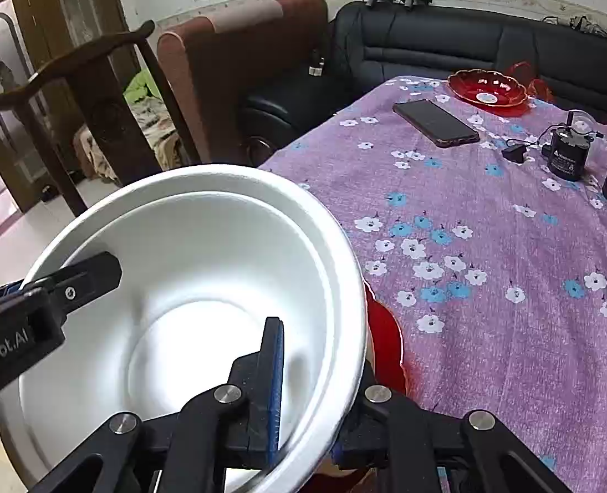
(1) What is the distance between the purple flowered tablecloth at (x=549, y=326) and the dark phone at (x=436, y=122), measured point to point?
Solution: 368 millimeters
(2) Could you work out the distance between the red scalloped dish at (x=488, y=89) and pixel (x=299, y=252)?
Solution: 666 millimeters
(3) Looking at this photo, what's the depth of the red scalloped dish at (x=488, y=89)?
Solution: 567 millimeters
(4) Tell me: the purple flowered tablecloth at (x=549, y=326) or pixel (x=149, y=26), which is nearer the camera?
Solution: the purple flowered tablecloth at (x=549, y=326)
